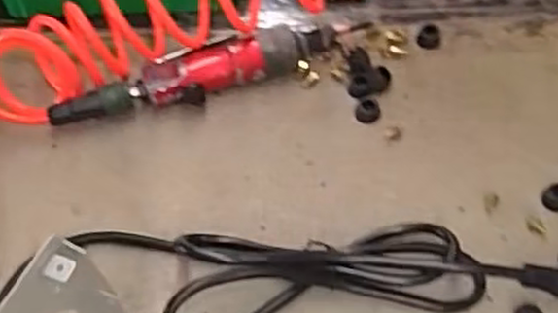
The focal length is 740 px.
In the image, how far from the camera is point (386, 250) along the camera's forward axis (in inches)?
23.09

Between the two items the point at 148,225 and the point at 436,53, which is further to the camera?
the point at 436,53

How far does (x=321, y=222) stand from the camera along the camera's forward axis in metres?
0.618

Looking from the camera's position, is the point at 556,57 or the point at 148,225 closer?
the point at 148,225

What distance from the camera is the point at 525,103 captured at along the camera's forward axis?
67.2cm

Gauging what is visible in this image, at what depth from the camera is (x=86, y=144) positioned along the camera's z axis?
68.3 centimetres

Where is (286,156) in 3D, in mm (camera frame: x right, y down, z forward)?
(7, 1, 656)

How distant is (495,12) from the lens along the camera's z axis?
29.23 inches

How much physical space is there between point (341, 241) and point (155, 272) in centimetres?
15.3

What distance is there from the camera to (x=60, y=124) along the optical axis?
0.670 m

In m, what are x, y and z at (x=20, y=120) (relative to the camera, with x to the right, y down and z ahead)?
(-0.228, -0.032, 0.660)

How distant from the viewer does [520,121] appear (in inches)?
26.05

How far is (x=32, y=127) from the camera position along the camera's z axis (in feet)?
2.244

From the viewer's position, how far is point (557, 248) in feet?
1.935

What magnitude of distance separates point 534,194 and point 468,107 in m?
0.102

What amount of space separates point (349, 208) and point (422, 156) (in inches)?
3.30

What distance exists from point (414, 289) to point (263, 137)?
0.641 feet

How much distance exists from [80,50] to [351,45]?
0.254m

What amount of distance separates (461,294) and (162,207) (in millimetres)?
260

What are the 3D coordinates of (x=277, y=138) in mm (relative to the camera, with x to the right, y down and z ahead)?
(-1, -16, 667)

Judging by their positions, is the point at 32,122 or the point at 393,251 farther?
the point at 32,122
